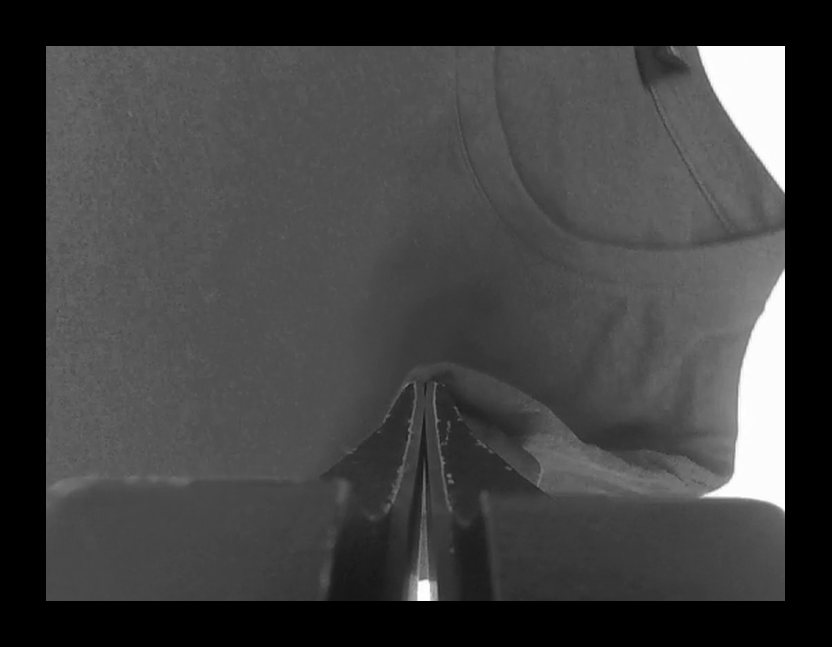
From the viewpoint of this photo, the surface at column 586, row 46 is 22 cm away.
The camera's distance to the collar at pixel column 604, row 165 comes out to 22 cm.
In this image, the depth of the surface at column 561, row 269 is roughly 23 cm.
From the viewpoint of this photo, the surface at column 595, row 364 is 24 cm away.
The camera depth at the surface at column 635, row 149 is 22 cm.
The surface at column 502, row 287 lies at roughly 24 cm from the camera.
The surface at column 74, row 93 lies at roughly 27 cm from the camera.
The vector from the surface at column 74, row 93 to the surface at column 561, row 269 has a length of 25 cm.
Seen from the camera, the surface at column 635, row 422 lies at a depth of 24 cm.
